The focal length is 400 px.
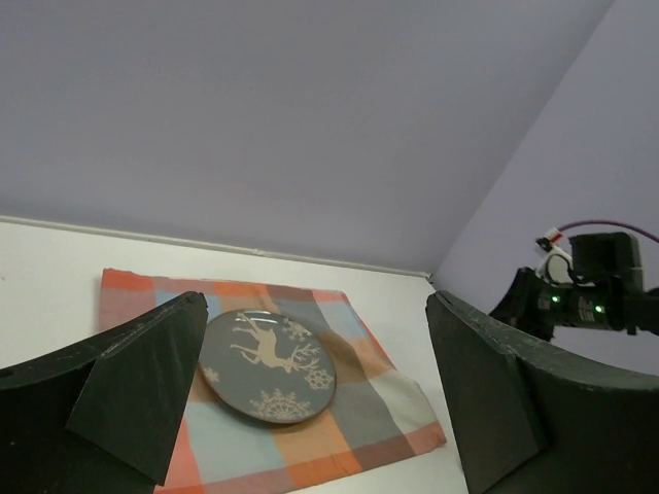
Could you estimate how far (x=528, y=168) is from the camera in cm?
97.4

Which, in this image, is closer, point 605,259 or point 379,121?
point 605,259

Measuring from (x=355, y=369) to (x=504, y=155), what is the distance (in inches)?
26.49

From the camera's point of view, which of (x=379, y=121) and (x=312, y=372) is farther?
(x=379, y=121)

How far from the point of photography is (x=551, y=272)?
1.842 feet

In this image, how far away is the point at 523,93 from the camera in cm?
90.8

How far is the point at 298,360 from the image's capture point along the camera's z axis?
62.7cm

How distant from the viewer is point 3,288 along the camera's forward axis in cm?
51.7

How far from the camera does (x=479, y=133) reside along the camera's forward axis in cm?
92.9

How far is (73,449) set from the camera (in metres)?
0.075

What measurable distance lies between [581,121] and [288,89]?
2.135 ft

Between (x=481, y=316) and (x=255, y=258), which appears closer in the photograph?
(x=481, y=316)

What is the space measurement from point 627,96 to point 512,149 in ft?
0.824

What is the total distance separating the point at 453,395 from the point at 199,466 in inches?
15.94

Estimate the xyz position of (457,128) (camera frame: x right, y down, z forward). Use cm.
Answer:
(28.1, -27.9, 89.8)

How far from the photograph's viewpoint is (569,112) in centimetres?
90.3

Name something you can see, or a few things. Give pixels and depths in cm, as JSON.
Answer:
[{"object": "plate", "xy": [265, 362], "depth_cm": 59.9}, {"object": "placemat", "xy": [361, 401], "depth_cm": 62.1}]

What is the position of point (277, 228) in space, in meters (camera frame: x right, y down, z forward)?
(-0.119, -0.052, 0.876)
